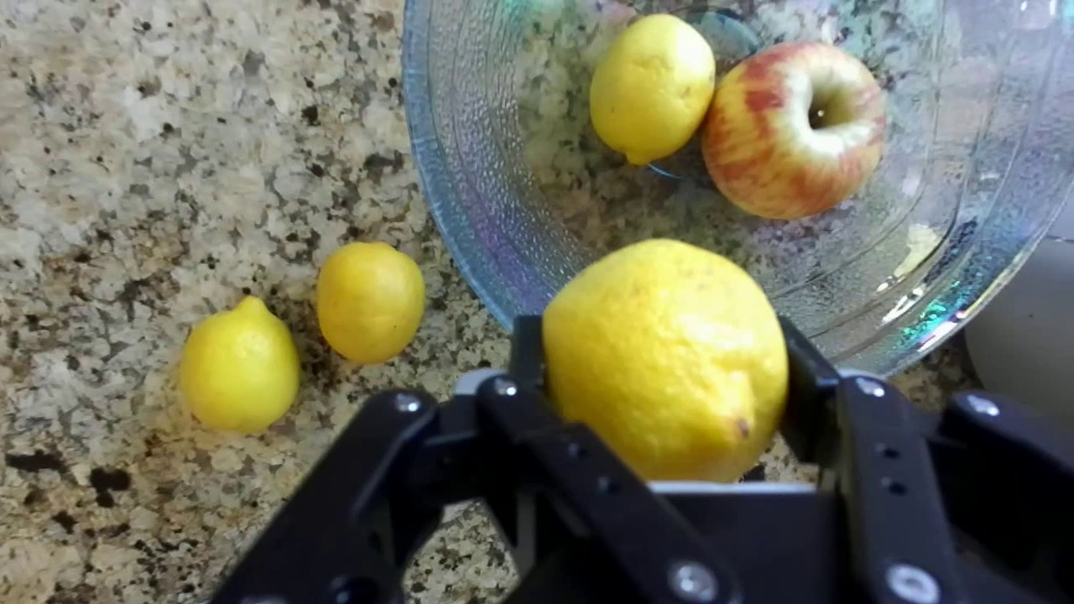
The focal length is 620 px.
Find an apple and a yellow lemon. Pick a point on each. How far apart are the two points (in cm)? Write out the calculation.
Apple: pixel (792, 128), depth ~ 27.1 cm
Yellow lemon: pixel (240, 353), depth ~ 30.6 cm
Offset in the image plane ~ 27.9 cm
Depth offset = 30.6 - 27.1 = 3.5 cm
Distance = sqrt(offset in the image plane**2 + depth offset**2) = sqrt(27.9**2 + 3.5**2) = 28.1 cm
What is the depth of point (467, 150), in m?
0.27
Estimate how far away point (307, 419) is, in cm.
37.1
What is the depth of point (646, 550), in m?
0.07
